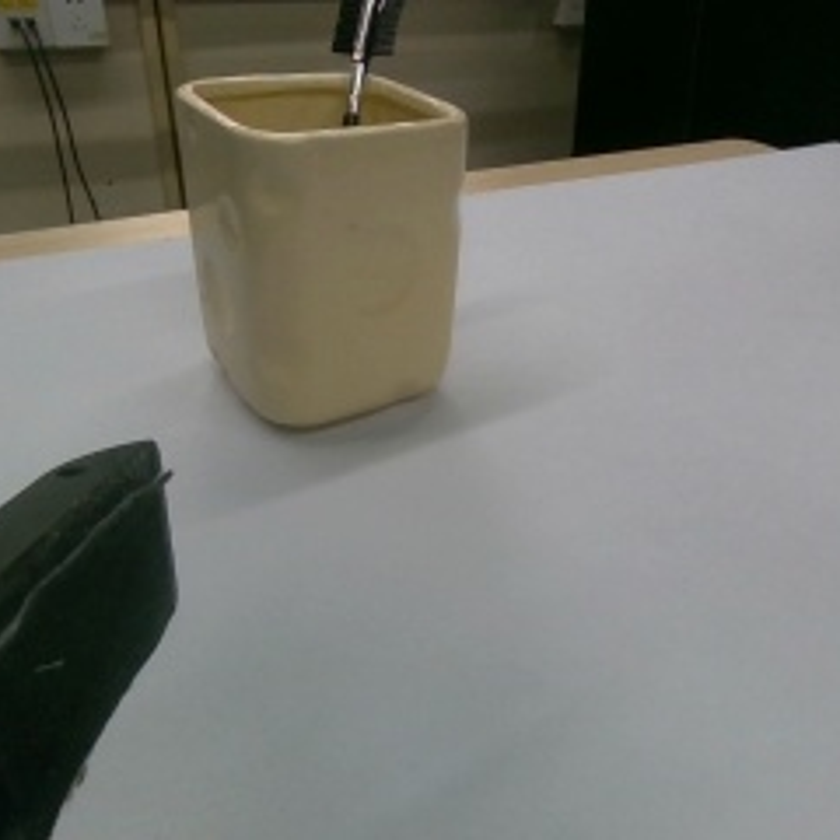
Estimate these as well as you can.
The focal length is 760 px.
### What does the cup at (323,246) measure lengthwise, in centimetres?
13.5 centimetres

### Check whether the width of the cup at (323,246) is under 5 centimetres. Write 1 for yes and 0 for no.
0

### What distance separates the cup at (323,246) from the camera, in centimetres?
24.0 centimetres

